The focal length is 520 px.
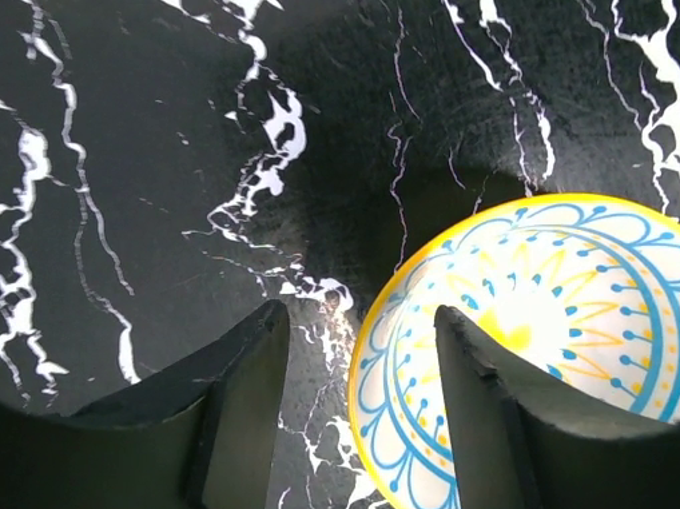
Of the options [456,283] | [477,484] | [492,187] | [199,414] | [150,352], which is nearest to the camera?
[199,414]

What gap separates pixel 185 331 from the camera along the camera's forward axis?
0.233 meters

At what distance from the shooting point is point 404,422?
0.180m

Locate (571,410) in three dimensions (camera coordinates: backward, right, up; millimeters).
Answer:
(-71, 32, -22)

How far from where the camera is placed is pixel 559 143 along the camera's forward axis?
0.204 meters

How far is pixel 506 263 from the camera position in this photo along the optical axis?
0.186 m

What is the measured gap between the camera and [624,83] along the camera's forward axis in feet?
0.646

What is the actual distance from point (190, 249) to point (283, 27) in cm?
9.8

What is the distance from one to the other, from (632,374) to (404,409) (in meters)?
0.083

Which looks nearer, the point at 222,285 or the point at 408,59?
the point at 408,59

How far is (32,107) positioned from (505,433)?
0.733 ft

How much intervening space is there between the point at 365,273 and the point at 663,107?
13.7 cm

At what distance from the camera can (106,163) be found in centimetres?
22.0

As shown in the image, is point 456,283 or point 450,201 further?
point 450,201

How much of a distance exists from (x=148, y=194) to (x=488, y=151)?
0.141 m

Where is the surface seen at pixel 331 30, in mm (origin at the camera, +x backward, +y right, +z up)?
(-202, -3, 88)

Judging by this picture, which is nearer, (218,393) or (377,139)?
(218,393)

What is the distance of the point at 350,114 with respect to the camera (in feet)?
0.683

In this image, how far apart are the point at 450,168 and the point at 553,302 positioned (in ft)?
0.216

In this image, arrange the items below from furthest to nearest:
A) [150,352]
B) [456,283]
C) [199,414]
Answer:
[150,352] > [456,283] > [199,414]

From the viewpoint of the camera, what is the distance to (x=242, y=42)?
0.677 ft

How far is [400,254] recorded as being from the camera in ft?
0.714

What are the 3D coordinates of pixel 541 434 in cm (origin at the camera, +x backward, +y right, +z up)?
(-6.4, 2.5, -2.3)
